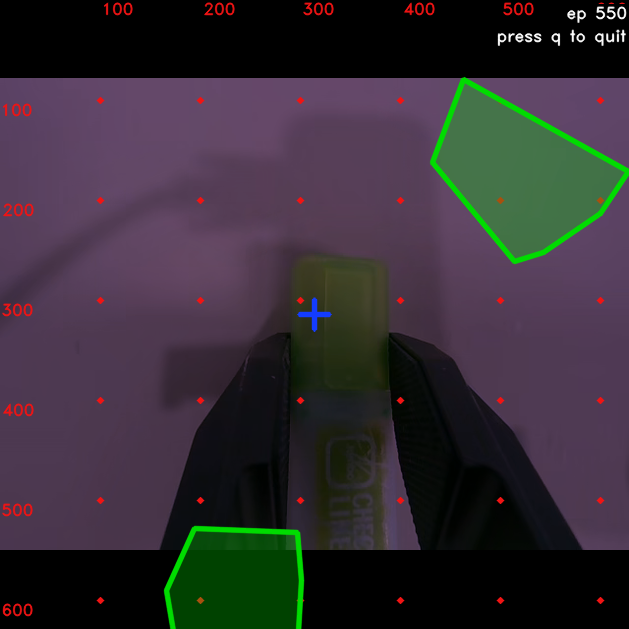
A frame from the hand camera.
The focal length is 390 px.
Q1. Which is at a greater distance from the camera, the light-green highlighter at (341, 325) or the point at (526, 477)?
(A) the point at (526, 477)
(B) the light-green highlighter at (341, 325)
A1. B

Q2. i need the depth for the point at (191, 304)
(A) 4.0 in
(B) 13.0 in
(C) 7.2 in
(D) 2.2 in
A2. A

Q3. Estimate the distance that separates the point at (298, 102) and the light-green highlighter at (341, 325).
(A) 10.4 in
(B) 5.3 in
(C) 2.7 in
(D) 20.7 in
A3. C

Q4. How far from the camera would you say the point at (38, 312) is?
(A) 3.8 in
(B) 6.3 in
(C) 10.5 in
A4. A

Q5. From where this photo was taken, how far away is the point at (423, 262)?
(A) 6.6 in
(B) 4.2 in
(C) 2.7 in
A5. B

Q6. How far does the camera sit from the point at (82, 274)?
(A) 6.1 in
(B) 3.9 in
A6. B

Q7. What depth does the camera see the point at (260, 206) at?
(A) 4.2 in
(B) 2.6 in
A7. A

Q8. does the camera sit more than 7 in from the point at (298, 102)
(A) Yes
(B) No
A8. B

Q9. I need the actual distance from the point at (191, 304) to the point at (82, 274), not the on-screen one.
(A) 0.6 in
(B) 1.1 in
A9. B

